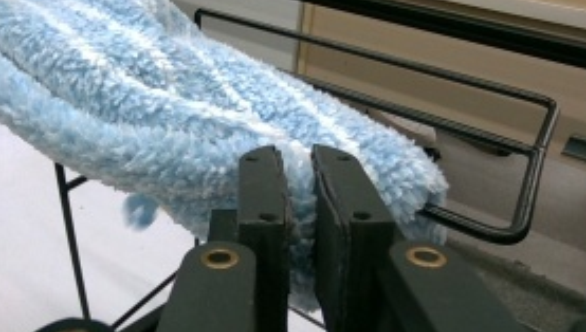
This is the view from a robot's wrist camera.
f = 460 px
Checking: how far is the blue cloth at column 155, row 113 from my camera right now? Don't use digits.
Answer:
Twelve centimetres.
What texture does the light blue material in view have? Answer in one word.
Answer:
Fluffy
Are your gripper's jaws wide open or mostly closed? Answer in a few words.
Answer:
Mostly closed
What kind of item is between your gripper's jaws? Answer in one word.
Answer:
Cloth
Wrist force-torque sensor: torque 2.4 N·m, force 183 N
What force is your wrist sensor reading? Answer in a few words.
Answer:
183 N
